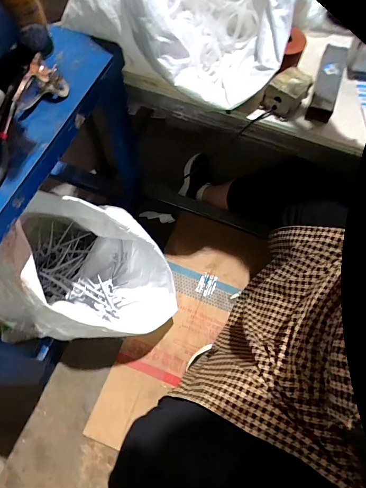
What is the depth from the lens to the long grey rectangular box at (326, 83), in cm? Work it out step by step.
Opposite edges: (338, 45), (316, 121)
Actual span across the line of sight ≈ 16.5 cm
Apparent span = √((338 − 316)² + (121 − 45)²) = 79 px
Focal length ≈ 310 px
Depth = focal length × actual span ÷ apparent span = 310 × 16.5 ÷ 79 = 64.7 cm
